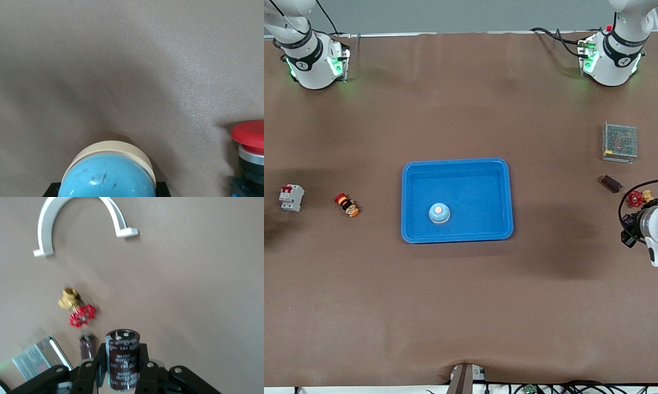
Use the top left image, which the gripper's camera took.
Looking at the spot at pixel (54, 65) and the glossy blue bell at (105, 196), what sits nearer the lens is the glossy blue bell at (105, 196).
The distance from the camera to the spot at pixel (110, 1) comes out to 15.0cm.
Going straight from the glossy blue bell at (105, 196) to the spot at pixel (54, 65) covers 9.1cm.
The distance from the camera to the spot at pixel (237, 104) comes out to 15.4cm.
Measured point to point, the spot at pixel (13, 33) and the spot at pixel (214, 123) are 14.7cm apart.
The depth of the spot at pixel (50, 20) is 15.2cm.
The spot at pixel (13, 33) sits 15.3cm from the camera.
